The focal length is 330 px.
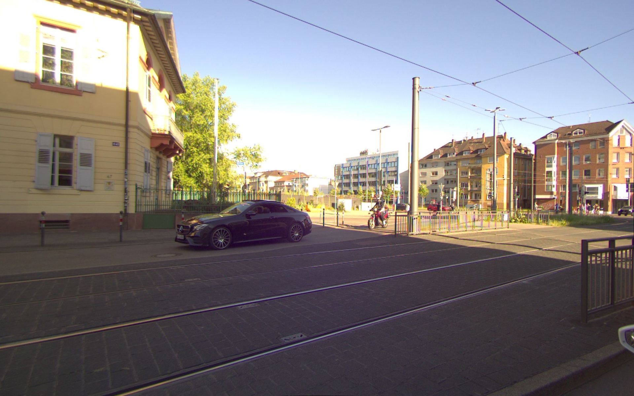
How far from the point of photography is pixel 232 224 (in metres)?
9.74

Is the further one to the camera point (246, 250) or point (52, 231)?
point (52, 231)

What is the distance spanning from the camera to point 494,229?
51.5 ft

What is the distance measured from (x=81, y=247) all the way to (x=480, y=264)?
1059cm

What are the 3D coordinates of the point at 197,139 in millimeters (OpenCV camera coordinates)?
(-18877, -9100, 50553)

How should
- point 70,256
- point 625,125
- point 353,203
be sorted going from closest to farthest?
1. point 70,256
2. point 353,203
3. point 625,125

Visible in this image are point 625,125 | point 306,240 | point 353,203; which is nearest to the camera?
point 306,240

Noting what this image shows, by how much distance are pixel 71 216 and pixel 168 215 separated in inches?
139

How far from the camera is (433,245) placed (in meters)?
9.97

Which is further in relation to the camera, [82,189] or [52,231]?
[82,189]

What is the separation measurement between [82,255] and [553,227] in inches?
837

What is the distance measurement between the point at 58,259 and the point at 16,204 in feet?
23.1

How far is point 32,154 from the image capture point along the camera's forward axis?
1218 centimetres

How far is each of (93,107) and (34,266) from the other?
8.72 meters

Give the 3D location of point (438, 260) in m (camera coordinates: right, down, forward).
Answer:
(2.76, 1.33, 7.52)

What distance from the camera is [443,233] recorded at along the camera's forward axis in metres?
13.4

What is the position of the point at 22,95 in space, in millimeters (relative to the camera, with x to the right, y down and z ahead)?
(-10912, -3715, 11970)

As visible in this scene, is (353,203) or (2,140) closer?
(2,140)

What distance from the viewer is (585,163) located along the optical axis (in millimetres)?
74512

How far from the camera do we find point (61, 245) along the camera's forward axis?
9524mm

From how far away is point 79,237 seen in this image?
35.8 ft

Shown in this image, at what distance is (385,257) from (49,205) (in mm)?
12868

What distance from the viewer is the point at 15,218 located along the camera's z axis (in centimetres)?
1195
